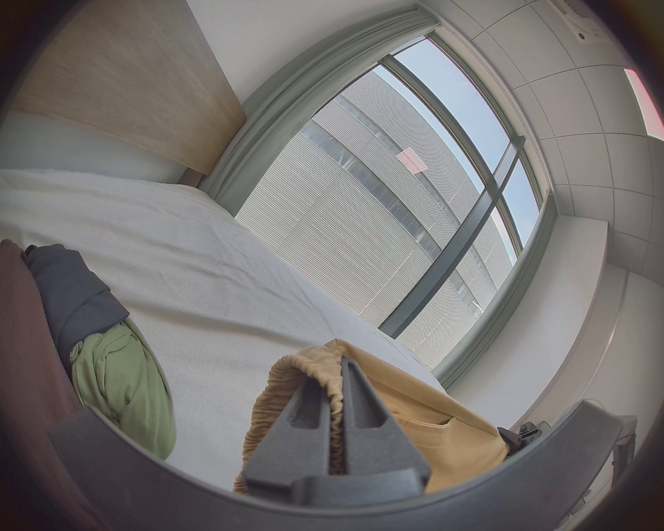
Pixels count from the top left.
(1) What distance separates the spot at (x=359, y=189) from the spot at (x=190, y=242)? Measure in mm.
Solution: I'd say 988 millimetres.
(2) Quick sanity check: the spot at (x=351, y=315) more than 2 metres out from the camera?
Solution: No
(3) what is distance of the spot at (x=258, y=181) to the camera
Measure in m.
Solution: About 0.876 metres from the camera.
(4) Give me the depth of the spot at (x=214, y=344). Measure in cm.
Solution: Looks like 23.3 centimetres.
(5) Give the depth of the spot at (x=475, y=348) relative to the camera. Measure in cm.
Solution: About 134.9 centimetres from the camera.
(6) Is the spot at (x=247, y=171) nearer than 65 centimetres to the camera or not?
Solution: No
